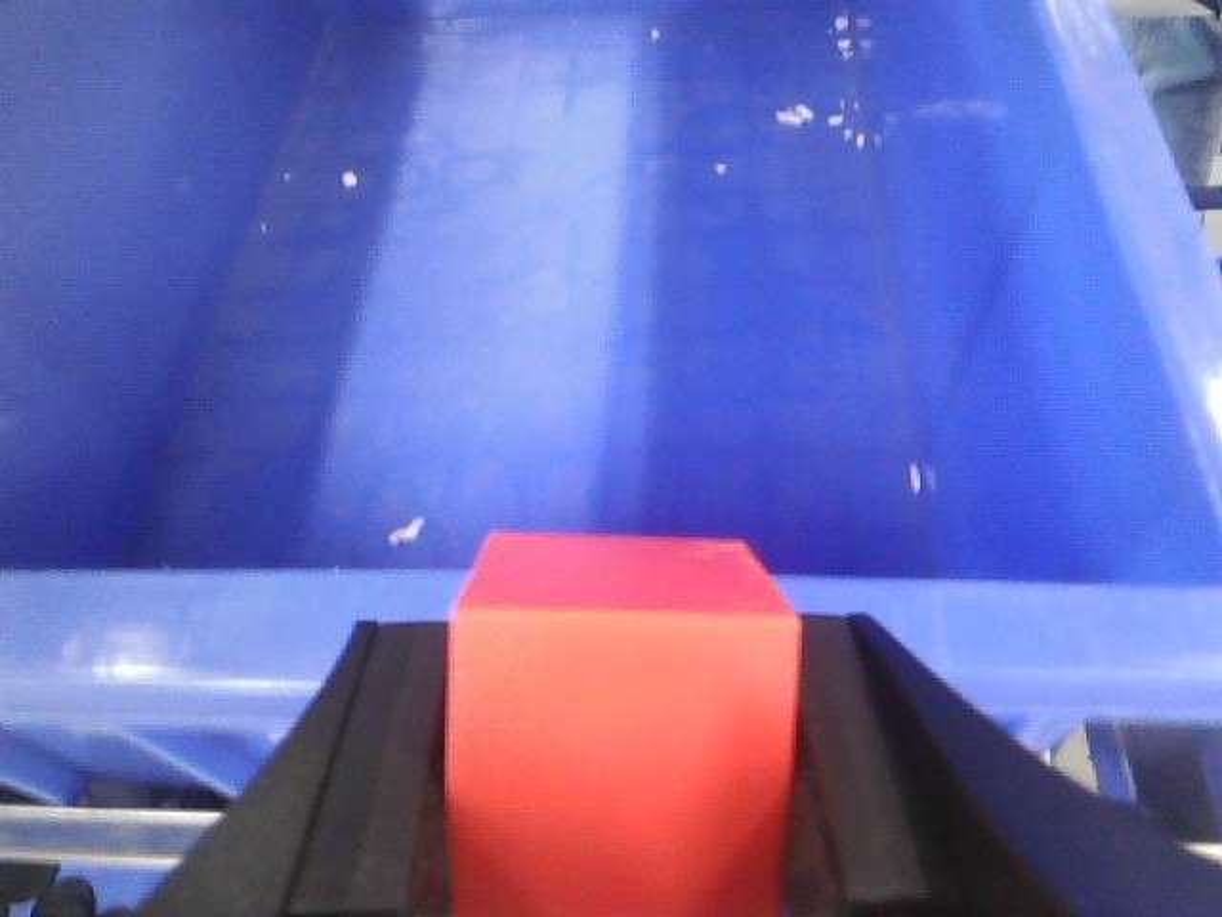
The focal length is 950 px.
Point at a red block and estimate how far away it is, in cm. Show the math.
Position in the image: (621, 715)
Opposite edges: (447, 723), (792, 734)
Size in the image = sqrt((792 - 447)^2 + (734 - 723)^2) = 345 px
Actual size: about 3.3 cm
Distance = focal length * actual size / size in the image = 950 * 3.3 / 345 = 9.1 cm
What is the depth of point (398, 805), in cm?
7.9
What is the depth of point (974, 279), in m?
0.316
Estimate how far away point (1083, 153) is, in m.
0.226
